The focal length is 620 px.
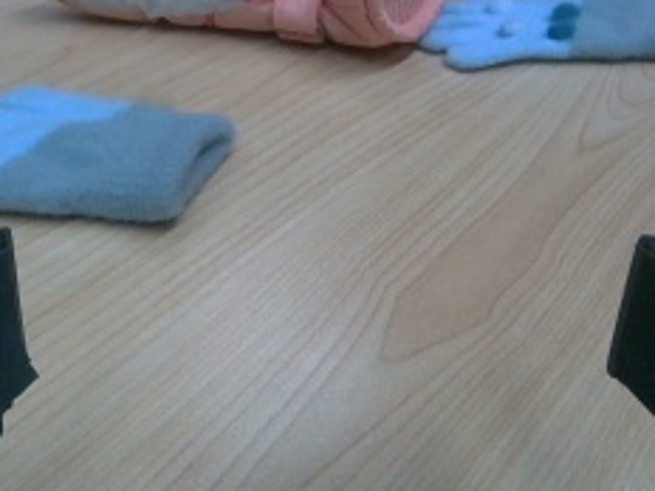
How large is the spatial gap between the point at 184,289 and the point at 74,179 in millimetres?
55

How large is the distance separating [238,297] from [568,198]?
0.12 meters

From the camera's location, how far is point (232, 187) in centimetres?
21.0

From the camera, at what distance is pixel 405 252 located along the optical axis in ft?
0.62

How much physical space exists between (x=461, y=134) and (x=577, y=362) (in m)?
0.11

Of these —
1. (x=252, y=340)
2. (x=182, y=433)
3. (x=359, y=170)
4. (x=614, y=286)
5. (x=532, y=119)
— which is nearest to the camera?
(x=182, y=433)

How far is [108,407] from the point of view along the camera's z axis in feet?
0.47

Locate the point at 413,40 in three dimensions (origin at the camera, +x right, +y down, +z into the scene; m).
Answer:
(0.038, -0.093, 0.282)

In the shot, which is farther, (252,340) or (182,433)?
(252,340)

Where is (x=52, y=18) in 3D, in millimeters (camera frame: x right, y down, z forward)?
(-150, -124, 316)

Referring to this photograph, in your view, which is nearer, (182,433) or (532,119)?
(182,433)

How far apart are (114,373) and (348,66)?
186 mm

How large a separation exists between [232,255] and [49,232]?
0.06m

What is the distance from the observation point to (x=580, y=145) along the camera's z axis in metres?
0.24

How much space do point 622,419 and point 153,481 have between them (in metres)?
0.11

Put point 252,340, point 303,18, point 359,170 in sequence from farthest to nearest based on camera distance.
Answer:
point 303,18, point 359,170, point 252,340

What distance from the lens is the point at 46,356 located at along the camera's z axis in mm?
152

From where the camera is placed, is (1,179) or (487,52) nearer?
(1,179)

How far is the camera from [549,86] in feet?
0.90

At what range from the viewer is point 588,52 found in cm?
28.9

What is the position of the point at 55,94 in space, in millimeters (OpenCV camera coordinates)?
(-111, -62, 237)

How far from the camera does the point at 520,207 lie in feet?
0.69

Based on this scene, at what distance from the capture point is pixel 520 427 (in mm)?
147
